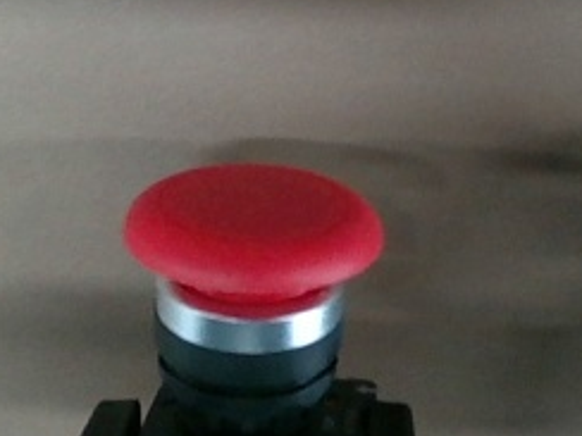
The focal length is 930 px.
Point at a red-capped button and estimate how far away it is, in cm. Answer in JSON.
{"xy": [246, 234], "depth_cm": 13.5}
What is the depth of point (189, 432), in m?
0.14
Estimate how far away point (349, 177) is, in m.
0.17
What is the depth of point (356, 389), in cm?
15.9
